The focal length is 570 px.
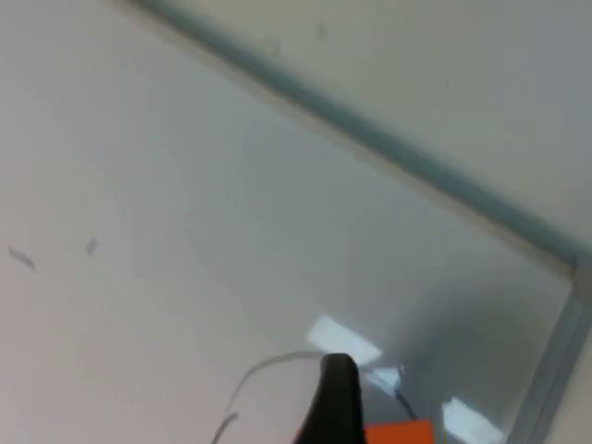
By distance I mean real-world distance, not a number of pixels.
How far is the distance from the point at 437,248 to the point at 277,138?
0.406 ft

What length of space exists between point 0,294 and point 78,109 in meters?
0.12

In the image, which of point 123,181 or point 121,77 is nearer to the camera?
point 123,181

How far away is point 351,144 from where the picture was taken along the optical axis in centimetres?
37.4

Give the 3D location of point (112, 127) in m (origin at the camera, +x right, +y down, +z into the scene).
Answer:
(-0.119, -0.067, 0.364)

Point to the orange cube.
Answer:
(400, 431)

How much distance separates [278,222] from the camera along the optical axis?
13.83 inches

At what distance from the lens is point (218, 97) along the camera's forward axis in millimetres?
376

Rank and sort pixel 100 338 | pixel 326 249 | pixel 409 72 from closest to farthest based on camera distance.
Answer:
1. pixel 100 338
2. pixel 326 249
3. pixel 409 72

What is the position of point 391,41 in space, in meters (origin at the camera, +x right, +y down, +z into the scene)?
(0.066, -0.137, 0.408)

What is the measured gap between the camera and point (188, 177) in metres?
0.36

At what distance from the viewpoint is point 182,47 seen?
0.39 m

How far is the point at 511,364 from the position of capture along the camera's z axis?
0.33 meters

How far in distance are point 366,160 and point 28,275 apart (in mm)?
217

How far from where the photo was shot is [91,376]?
315 mm

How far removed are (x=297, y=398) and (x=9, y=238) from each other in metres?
0.19

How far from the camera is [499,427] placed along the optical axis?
32.0 centimetres

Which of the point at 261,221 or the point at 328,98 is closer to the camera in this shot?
the point at 261,221
